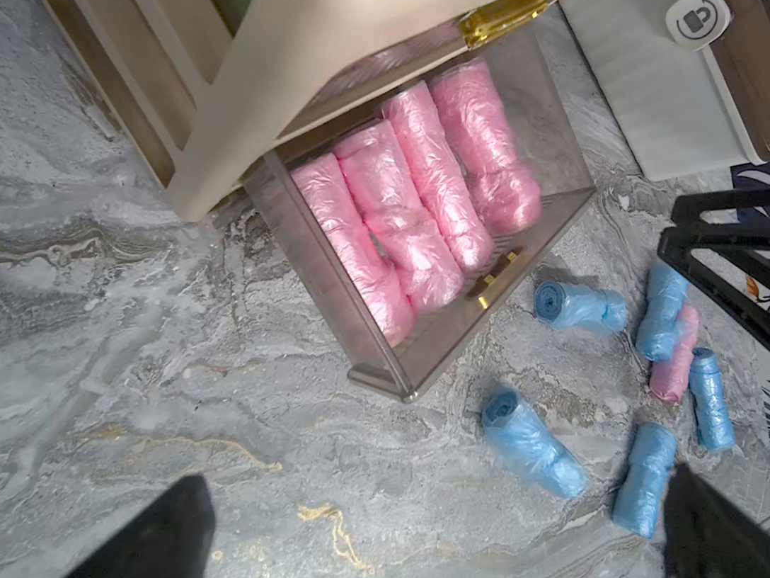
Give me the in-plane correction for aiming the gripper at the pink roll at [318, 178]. left: 62mm, up: 4mm
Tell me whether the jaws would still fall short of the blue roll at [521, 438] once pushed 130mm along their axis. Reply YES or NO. YES
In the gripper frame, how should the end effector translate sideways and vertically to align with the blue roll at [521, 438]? right: 63mm, down: 221mm
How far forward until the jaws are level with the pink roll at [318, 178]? 162mm
